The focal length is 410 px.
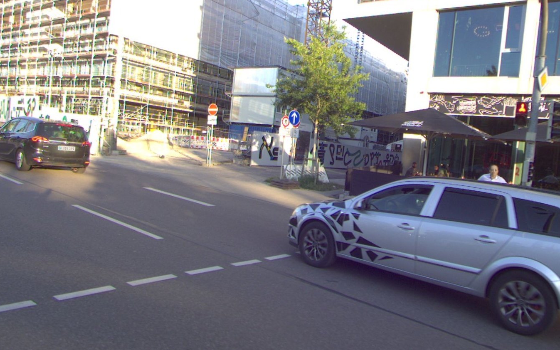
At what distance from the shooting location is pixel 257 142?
82.5 ft

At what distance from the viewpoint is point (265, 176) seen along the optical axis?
66.7ft

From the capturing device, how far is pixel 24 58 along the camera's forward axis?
187 feet

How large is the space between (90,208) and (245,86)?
35897 mm

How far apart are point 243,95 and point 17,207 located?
119ft

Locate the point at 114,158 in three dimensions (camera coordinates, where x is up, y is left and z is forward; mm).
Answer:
(835, 8718, 22830)

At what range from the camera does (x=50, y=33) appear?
5395cm

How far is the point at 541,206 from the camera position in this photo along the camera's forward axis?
4123mm

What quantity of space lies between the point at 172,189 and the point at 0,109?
100ft

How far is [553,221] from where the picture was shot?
13.0 feet

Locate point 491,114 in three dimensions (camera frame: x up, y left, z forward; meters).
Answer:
(2.49, -9.04, 16.66)

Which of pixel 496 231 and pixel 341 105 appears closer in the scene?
pixel 496 231

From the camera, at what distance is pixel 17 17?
64186 mm

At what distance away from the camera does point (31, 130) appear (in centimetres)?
1283

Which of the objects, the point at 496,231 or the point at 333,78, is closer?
the point at 496,231

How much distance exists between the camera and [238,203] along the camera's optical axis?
11.8 metres

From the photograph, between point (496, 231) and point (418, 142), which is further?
point (418, 142)

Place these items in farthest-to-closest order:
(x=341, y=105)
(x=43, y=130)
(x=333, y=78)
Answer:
(x=333, y=78) → (x=341, y=105) → (x=43, y=130)

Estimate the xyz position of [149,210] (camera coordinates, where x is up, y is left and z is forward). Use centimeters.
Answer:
(-71, 270, 893)

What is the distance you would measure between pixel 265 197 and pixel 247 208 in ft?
9.52

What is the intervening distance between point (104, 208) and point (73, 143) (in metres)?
5.32

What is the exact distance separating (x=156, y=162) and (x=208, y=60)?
2978cm

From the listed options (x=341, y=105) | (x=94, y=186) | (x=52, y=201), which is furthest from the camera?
(x=341, y=105)
